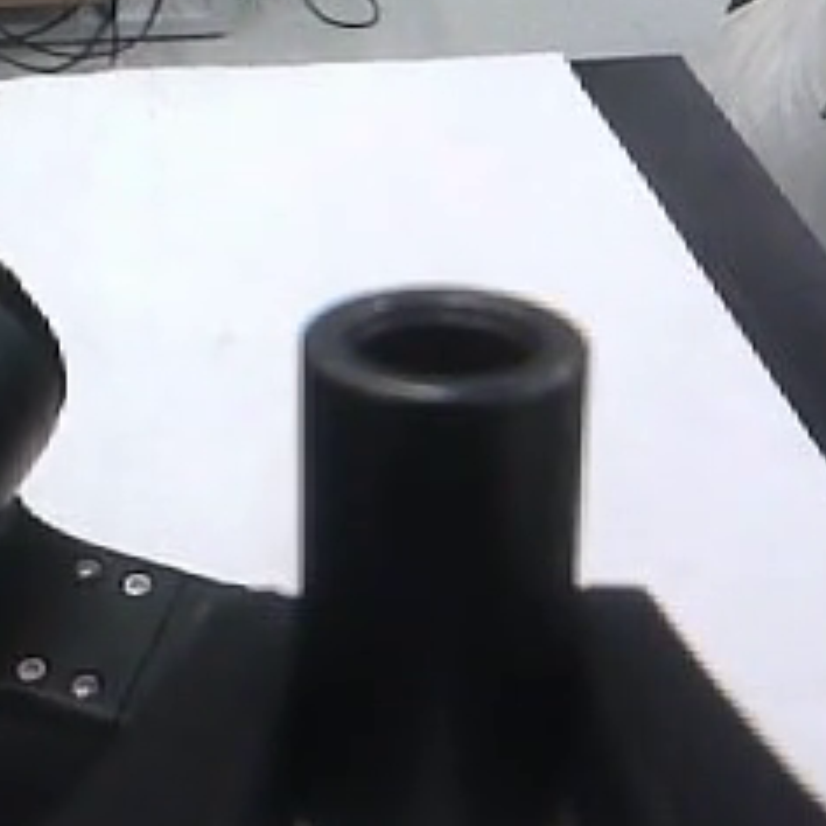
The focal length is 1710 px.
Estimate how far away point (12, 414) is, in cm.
33.8
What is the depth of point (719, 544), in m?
0.676
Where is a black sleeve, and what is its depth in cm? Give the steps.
Pixel: (442, 526)
Endpoints: (304, 581), (573, 591)
Apparent size = √((573 - 304)² + (591 - 581)²) = 269 px
Real size ≈ 1.7 cm
Distance from the camera = focal length · real size / apparent size = 1710 · 1.7 / 269 = 10.8 cm
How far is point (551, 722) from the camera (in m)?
0.109
